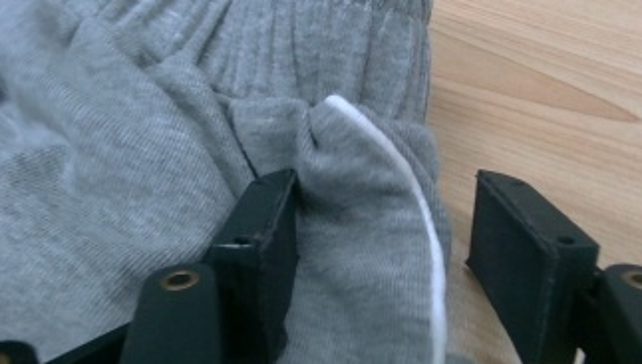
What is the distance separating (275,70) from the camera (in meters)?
0.11

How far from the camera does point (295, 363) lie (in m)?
0.08

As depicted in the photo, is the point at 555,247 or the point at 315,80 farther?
the point at 315,80

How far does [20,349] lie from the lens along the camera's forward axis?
60mm

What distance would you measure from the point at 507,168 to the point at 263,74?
0.07 m

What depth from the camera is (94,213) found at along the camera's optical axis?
0.302 feet

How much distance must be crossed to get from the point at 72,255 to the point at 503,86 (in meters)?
0.12

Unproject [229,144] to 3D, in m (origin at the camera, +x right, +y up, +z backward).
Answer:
(-0.021, 0.009, -0.101)

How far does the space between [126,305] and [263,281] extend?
0.03 meters

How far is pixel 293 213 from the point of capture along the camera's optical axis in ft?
0.30

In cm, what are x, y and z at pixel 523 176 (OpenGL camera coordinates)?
(5.8, 0.2, -11.9)

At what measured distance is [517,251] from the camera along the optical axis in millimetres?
74

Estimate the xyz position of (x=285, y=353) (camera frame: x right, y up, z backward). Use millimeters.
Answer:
(-6, -32, -81)

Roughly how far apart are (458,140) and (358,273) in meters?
0.06

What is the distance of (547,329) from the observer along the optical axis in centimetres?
6.9

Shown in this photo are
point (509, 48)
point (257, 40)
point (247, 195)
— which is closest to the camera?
point (247, 195)

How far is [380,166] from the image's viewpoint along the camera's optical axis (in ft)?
0.29

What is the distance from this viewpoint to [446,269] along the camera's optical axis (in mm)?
84

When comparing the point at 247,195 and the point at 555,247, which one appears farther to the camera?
the point at 247,195

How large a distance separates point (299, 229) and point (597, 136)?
93mm

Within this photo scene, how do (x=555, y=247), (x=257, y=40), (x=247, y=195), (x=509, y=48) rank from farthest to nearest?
(x=509, y=48)
(x=257, y=40)
(x=247, y=195)
(x=555, y=247)

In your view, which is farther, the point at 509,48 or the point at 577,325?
the point at 509,48

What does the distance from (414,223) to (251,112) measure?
0.151ft
